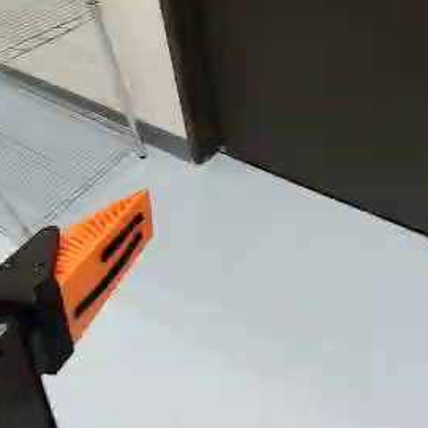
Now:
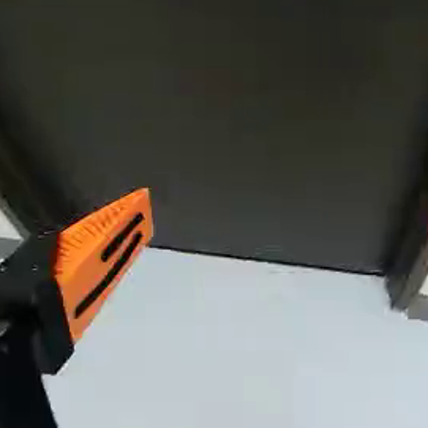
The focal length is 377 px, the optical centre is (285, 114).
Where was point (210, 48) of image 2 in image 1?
[381, 6]
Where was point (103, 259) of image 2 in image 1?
on the gripper
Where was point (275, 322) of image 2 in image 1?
[370, 266]
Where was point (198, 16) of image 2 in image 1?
out of view
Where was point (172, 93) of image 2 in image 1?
[338, 42]
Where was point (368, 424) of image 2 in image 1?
out of view
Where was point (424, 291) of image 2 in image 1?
out of view
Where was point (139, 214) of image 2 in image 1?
on the gripper
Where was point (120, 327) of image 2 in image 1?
[244, 231]
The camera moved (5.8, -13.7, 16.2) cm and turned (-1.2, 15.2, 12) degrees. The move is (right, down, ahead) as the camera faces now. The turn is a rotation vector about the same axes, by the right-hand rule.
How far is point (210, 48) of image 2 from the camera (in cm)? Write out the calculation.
In image 1: (381, 6)
Lens distortion: small
Corrected for the turn = (381, 6) rotated by (1.2, -15.2, -12) degrees = (255, -7)
Parallax in y = -7 - 48 = -55 px
Pixels from centre = -7 - 114 = -121 px
Depth = (focal length * move down - pixels from centre * move ahead) / parallax = (377 * (-13.7) - (-121) * 16.2) / (-55) = (-5164.9 - (-1960.2)) / (-55) = -3204.7 / (-55) = 58.3 cm
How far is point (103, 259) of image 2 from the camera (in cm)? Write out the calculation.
In image 1: it moves with the camera, so can't triangulate
Depth: about 14.3 cm
